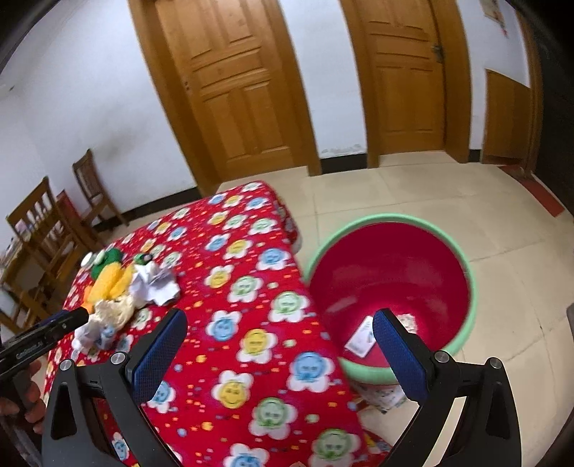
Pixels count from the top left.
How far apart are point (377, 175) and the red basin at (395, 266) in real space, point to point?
4.2 feet.
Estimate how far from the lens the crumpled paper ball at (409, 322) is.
1.2 feet.
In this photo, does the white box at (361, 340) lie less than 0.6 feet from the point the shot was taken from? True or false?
False.
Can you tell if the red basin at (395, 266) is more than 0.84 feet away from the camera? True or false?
True.
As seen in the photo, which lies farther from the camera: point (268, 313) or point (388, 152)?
Point (388, 152).
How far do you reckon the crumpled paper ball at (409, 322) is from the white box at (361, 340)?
0.4 feet.
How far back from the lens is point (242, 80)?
4.1 feet.
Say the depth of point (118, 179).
5.2 feet.
